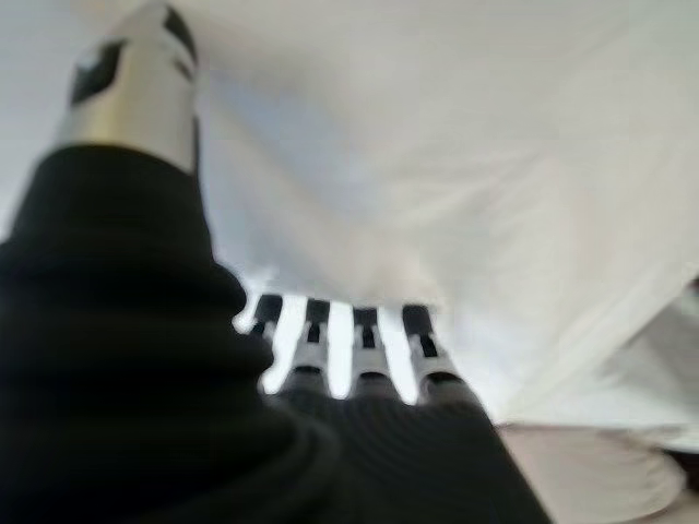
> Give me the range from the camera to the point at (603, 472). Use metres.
0.498
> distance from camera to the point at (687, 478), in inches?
20.6
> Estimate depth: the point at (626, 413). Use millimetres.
417
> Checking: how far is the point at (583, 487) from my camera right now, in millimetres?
494
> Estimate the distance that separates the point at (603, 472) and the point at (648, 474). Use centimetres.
7.1
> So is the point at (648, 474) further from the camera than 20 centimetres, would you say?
Yes.
